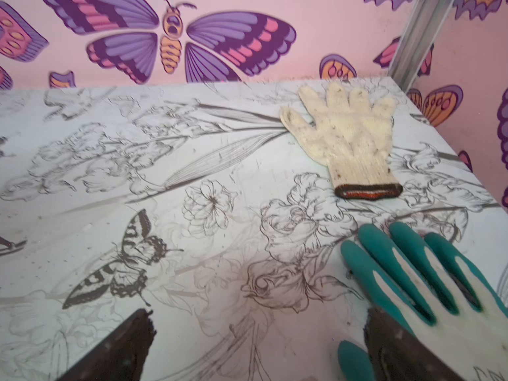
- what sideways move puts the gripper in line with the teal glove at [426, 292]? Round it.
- 5 inches to the right
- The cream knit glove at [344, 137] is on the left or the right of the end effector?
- right
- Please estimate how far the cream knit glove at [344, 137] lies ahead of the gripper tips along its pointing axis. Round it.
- 9 inches
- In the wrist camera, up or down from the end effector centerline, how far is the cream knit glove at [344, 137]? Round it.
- 1 inch up
